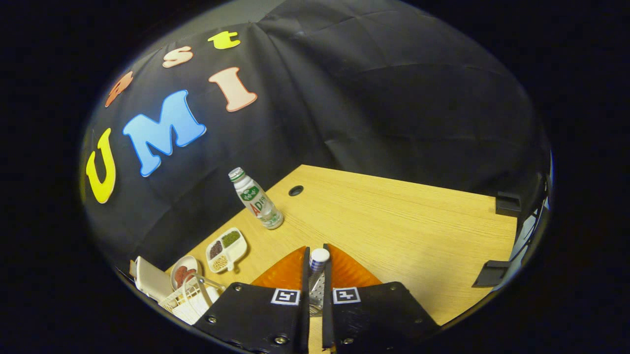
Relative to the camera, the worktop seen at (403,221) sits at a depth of 27.7 cm.
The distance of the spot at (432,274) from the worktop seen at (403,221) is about 14.0 cm.
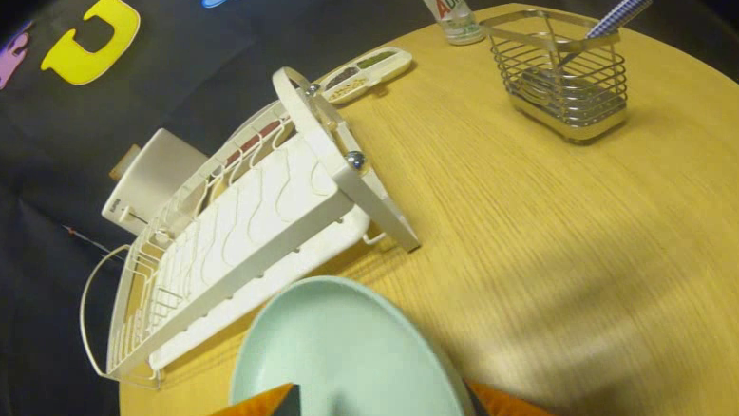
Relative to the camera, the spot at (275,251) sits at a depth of 17.9 cm.
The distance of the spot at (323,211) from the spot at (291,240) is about 3.0 cm.
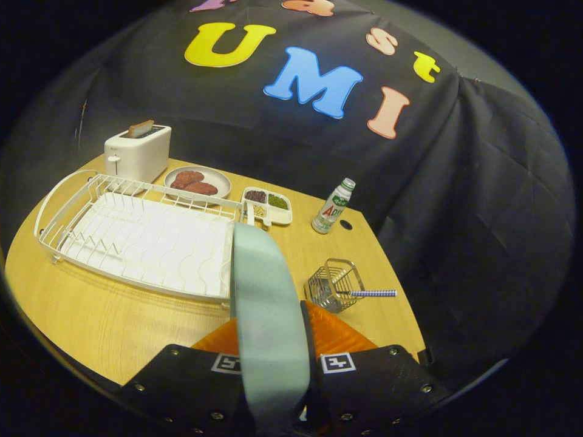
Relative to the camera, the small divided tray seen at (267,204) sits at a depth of 58.6 cm.
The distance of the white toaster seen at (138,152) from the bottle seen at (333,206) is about 52.9 cm.
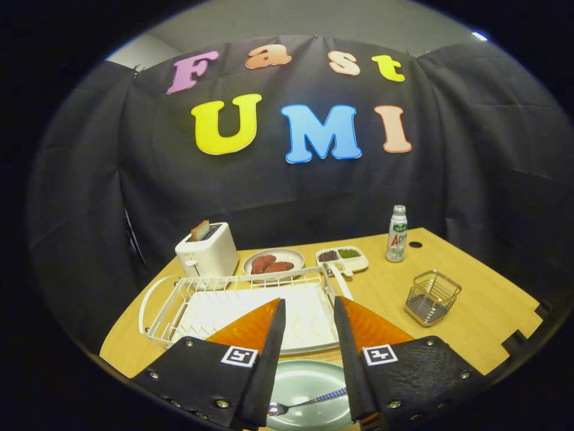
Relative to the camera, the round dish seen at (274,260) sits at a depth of 63.9 cm.
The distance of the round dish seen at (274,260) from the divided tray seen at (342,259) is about 22.3 cm.
